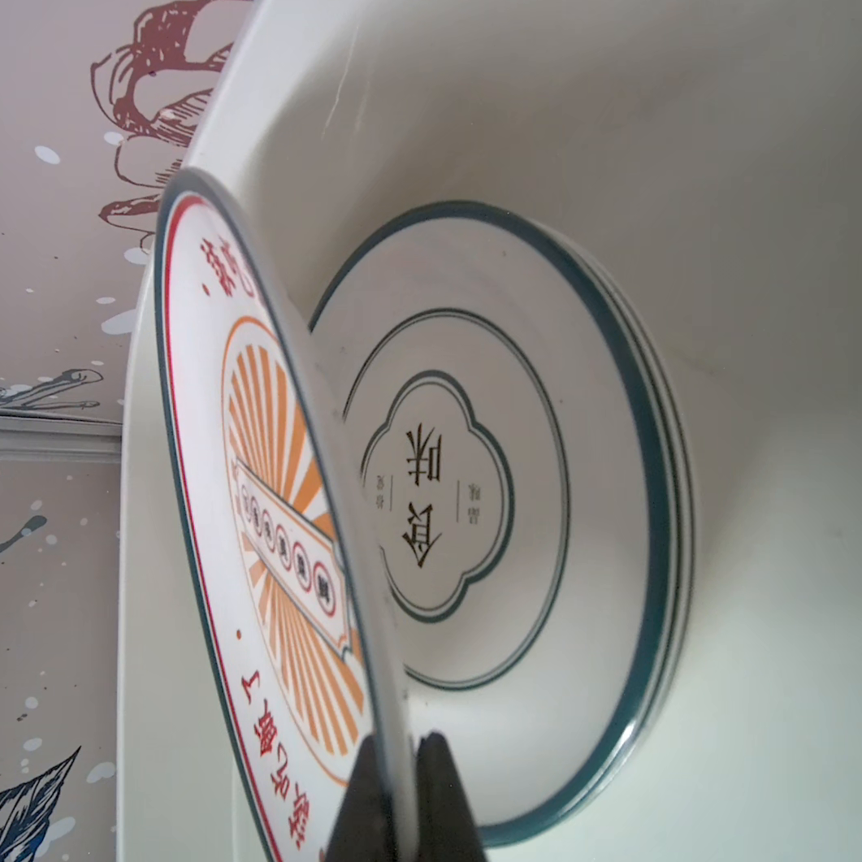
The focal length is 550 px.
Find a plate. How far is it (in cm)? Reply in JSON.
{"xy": [490, 366], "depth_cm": 15.7}
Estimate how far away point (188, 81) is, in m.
0.240
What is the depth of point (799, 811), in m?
0.114
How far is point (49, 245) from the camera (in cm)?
33.8
